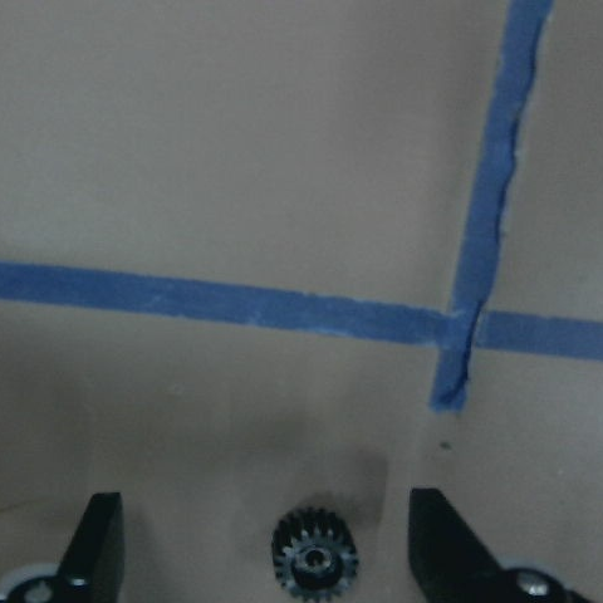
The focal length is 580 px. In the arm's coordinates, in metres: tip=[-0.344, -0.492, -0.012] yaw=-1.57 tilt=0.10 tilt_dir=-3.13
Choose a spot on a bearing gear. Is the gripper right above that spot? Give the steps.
Bearing gear: pixel (313, 552)
Spot straight below the gripper: (263, 512)
Gap right in the image ≈ 0.013 m
Gap up in the image ≈ -0.007 m
Image right, in the arm's axes = (cos(yaw), sin(yaw)) = (cos(-1.57), sin(-1.57)) = (0.001, -1.000)
Image up, in the arm's axes = (-sin(yaw), cos(yaw)) = (1.000, 0.001)
Move = gap right × image right + gap up × image up = 0.013 × (0.001, -1.000) + (-0.007) × (1.000, 0.001) = (-0.007, -0.013) m
Goal = tip + move = (-0.344, -0.492) + (-0.007, -0.013) = (-0.351, -0.505) m
Distance to move = √((-0.007)² + (-0.013)²) = 0.015 m
Lined up (within 0.02 m)? 0.015 < 0.02, so yes
